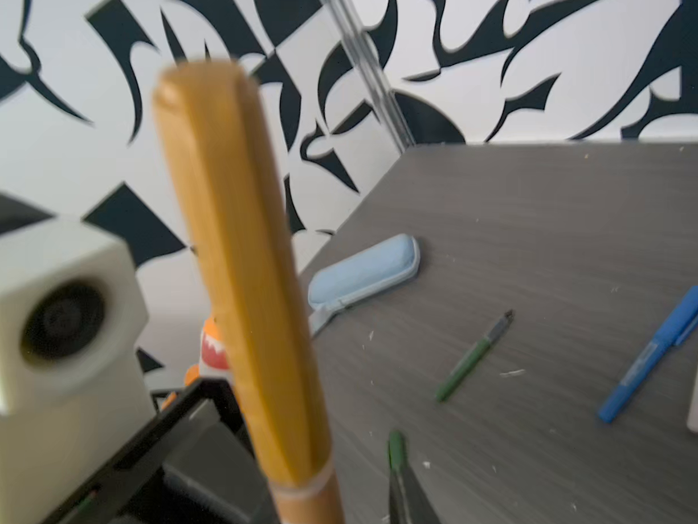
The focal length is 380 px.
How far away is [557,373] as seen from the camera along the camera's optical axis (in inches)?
13.86

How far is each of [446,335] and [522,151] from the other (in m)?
0.330

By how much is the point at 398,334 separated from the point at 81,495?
40.9cm

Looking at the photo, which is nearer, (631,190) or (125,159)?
(631,190)

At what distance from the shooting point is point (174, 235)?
0.641m

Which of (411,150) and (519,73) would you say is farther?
(411,150)

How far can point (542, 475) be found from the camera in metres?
0.307

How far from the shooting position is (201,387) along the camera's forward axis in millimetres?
146

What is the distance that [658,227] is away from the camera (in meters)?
0.393

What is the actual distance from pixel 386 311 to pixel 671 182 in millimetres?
356

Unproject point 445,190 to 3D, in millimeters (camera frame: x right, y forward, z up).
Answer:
(163, 647, 113)

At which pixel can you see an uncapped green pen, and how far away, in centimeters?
(473, 358), 40.4 centimeters

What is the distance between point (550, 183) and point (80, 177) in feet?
2.163

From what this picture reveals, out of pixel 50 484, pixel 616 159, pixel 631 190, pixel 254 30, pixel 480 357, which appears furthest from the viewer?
pixel 254 30

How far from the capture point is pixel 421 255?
57.2 centimetres

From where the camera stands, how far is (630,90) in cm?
48.0

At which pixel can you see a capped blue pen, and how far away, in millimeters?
(653, 352), 313 millimeters

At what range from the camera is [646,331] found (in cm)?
33.4

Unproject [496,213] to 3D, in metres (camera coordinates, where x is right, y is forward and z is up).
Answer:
(0.209, 0.542, 0.064)
